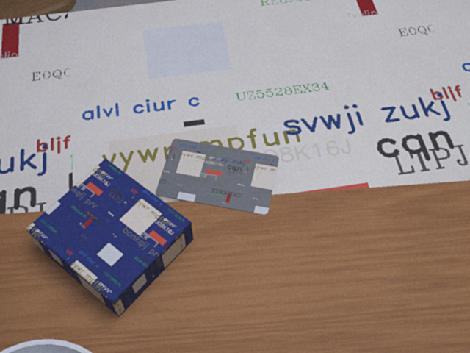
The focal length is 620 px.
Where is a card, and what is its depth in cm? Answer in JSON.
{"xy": [218, 176], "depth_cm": 47.8}
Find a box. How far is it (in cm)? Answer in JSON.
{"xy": [111, 235], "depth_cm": 42.0}
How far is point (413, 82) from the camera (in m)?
0.533
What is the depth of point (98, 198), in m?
0.436
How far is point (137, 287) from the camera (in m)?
0.414
